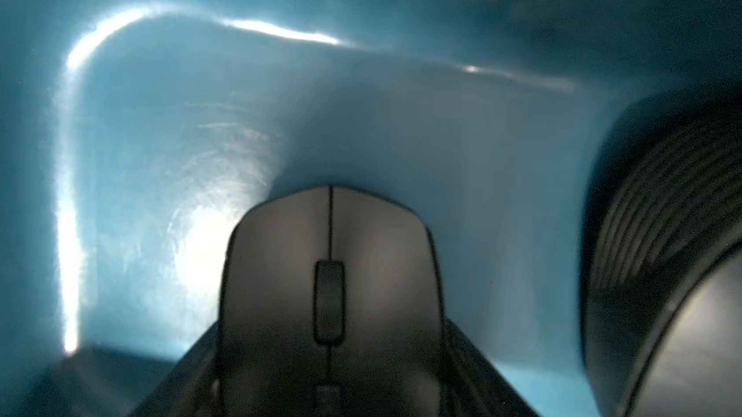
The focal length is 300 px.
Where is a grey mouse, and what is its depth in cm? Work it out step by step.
Pixel: (329, 353)
Endpoints: (219, 310), (443, 310)
Size in pixels = 443 - 219 = 224 px
Physical size ~ 5.6 cm
Distance = focal length * physical size / size in pixels = 300 * 5.6 / 224 = 7.5 cm
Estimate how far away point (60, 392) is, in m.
0.093
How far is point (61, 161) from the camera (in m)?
0.081
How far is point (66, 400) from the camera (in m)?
0.094
